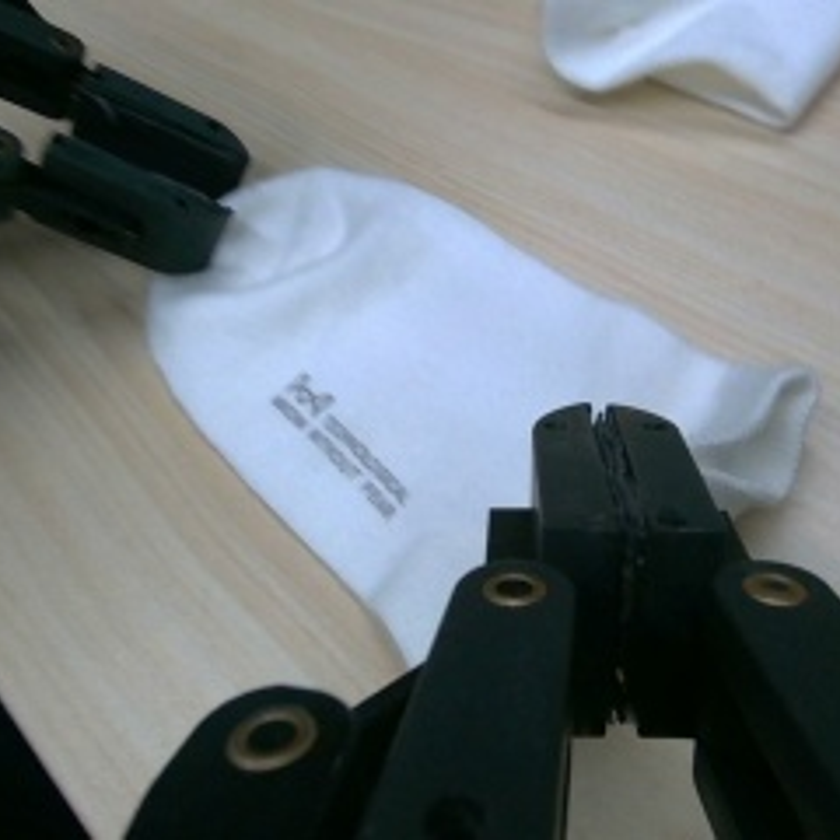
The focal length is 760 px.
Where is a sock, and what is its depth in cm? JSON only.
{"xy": [456, 383], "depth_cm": 16.6}
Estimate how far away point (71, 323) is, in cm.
20.1
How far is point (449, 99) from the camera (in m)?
0.218
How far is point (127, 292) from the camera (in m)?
0.202
